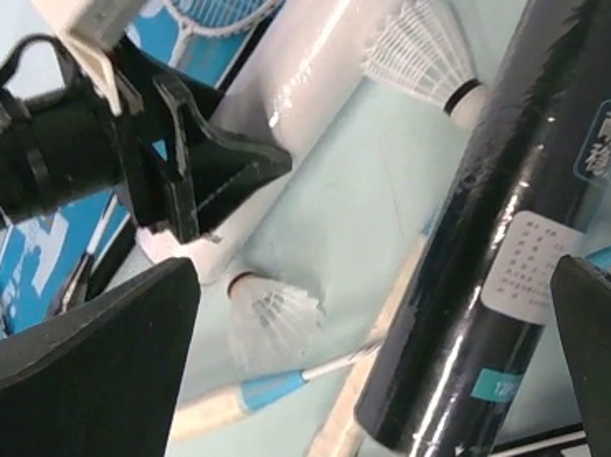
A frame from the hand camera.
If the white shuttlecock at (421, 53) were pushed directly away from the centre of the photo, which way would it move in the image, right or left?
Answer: right
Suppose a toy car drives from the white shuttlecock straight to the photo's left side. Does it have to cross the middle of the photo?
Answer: yes
